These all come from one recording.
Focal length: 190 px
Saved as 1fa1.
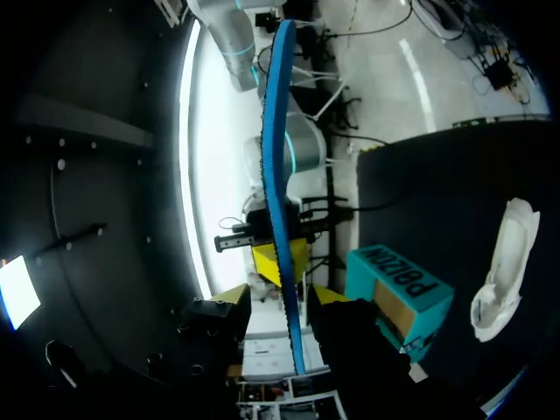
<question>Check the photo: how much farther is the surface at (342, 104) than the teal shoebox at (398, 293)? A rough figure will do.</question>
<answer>around 171 centimeters</answer>
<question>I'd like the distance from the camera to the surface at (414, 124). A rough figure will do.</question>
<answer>around 108 centimeters</answer>
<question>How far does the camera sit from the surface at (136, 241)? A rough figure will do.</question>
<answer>around 223 centimeters</answer>
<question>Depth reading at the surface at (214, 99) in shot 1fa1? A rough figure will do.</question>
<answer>around 259 centimeters</answer>
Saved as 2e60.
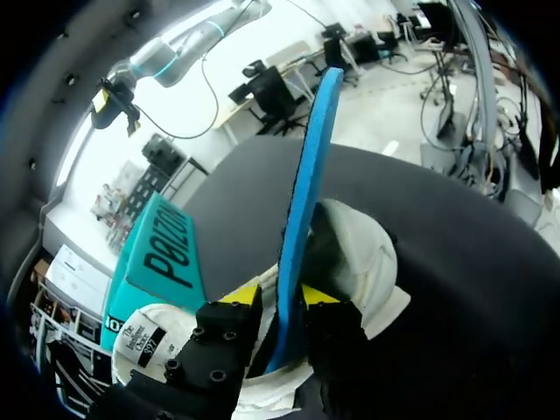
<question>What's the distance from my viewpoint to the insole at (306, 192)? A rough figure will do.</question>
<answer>around 8 centimeters</answer>
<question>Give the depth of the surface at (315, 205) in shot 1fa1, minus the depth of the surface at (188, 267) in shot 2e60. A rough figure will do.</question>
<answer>274 centimeters</answer>
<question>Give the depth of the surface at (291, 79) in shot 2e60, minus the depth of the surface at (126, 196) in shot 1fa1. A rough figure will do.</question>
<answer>45 centimeters</answer>
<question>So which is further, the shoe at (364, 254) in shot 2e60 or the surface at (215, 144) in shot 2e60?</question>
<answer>the surface at (215, 144) in shot 2e60</answer>
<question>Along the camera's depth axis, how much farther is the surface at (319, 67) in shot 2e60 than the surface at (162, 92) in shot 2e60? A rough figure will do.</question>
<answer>around 65 centimeters</answer>
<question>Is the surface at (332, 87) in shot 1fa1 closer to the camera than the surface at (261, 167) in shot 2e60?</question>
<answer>no</answer>
